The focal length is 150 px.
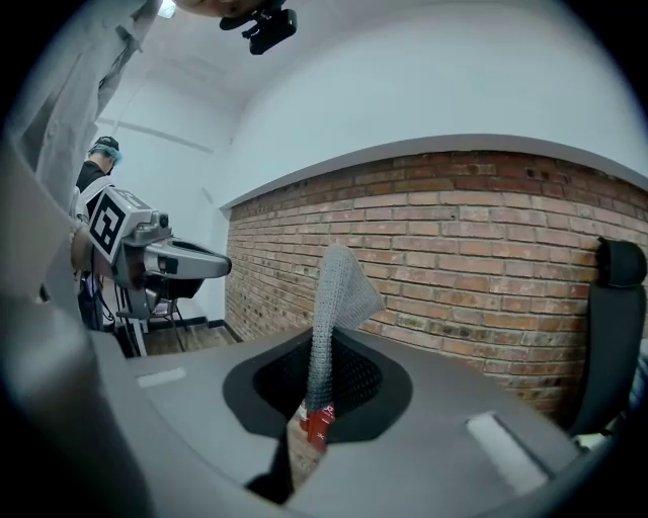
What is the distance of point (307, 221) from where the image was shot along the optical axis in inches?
33.79

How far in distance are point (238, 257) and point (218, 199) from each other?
2.769 feet

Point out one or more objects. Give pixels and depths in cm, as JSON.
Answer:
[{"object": "grey knitted cloth", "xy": [339, 288], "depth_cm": 10.5}]

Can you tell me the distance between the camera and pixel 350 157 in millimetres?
576

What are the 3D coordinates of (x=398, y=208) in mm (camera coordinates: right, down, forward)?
(296, -178, 563)

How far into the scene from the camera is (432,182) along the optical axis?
0.480 m

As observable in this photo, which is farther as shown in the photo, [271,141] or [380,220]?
[271,141]

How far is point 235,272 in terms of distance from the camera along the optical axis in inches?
56.92

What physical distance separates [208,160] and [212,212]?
685 millimetres

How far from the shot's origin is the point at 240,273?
53.66 inches

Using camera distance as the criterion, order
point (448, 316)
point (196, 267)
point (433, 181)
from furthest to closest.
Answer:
point (433, 181)
point (448, 316)
point (196, 267)

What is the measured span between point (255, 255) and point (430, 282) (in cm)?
119.2

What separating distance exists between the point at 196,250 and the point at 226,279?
176.0 centimetres

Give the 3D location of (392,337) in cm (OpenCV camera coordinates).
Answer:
(27.2, 33.6, 53.6)

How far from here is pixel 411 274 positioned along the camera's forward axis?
519 mm

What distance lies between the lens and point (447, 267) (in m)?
0.445

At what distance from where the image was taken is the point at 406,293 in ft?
1.717

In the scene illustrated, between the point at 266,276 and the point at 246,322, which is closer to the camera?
the point at 266,276
